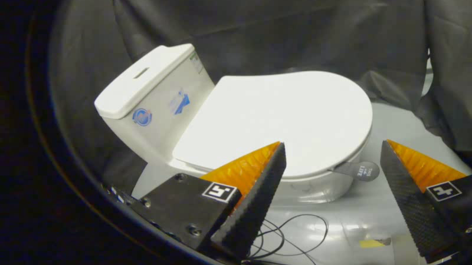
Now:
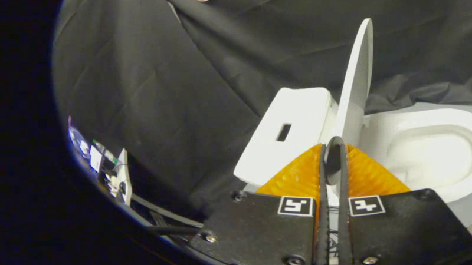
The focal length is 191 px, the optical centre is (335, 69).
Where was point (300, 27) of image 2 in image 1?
[199, 8]
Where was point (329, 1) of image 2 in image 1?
out of view
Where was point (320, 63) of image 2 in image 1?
[213, 45]
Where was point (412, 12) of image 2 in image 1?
out of view
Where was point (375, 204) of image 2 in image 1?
on the gripper
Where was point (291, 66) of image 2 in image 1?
hidden
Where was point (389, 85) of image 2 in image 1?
hidden
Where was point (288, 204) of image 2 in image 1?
on the gripper
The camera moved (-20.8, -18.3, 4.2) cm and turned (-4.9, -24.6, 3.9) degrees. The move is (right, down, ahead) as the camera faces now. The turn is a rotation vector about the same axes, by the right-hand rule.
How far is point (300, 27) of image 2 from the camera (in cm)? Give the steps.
Match in image 1: (199, 8)
Lens distortion: too large to triangulate
Depth by eye ≈ 102.2 cm
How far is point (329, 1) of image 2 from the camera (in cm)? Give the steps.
Match in image 1: out of view, so can't triangulate
Depth by eye ≈ 87.7 cm
